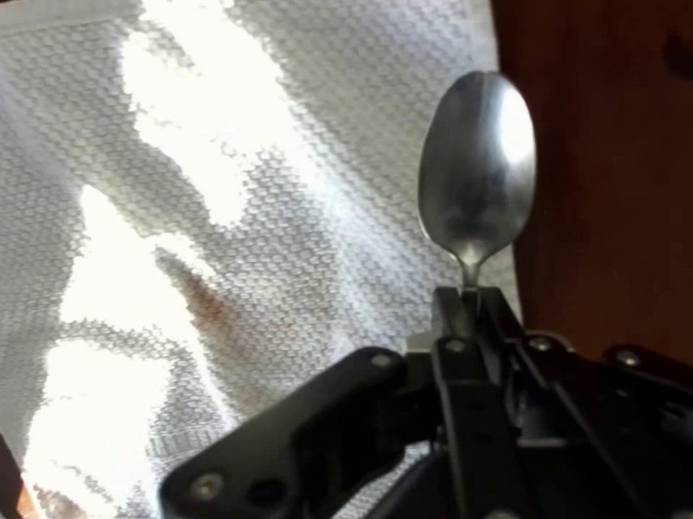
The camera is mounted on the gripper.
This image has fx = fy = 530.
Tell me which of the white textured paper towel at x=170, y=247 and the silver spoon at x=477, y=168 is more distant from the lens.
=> The white textured paper towel.
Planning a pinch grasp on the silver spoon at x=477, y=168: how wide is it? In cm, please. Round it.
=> Roughly 3 cm.
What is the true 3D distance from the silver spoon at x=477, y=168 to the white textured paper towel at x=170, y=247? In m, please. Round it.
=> Roughly 0.15 m.
